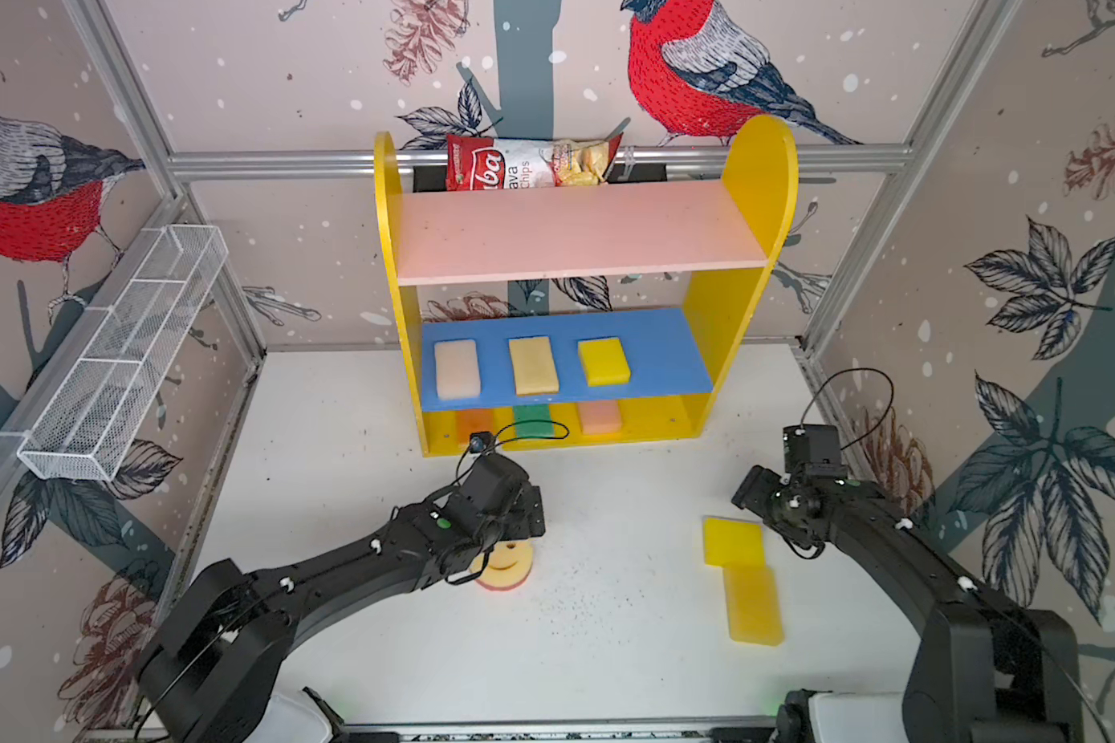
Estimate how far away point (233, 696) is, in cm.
41.8
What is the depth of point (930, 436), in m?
0.965
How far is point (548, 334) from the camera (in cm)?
102.1
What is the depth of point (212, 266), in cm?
94.6
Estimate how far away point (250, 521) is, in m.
0.984
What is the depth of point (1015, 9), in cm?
77.0
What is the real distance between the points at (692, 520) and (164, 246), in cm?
95.6
